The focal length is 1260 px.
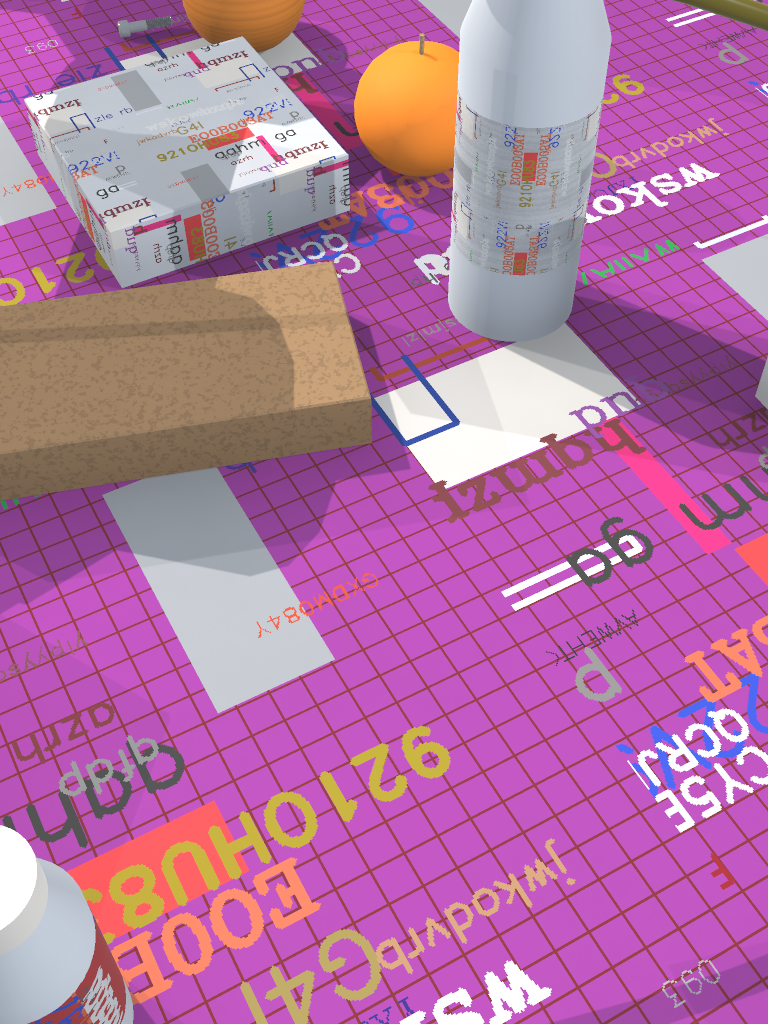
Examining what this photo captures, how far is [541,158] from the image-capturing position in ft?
1.678

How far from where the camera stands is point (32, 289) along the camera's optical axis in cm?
61.4

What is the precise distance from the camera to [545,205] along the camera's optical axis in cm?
53.0

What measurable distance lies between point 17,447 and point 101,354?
0.196 feet

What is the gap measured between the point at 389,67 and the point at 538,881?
1.326 feet

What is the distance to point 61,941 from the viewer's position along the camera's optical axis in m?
0.325

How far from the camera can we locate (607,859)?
429 mm

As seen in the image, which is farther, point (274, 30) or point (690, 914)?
point (274, 30)

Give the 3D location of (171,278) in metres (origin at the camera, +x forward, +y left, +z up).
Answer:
(0.619, 0.104, 0.114)

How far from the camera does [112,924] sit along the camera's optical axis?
41.5 centimetres

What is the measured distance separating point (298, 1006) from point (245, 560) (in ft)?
0.585

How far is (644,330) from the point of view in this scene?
0.594 meters

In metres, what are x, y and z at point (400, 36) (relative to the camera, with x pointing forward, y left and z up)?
(0.757, -0.010, 0.285)

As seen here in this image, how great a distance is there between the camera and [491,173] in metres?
0.522

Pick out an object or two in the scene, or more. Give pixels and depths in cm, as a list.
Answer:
- bolt (142,25): 75.5 cm

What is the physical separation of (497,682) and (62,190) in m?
0.363

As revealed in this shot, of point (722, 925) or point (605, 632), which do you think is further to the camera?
point (605, 632)

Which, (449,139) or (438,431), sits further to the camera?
(449,139)
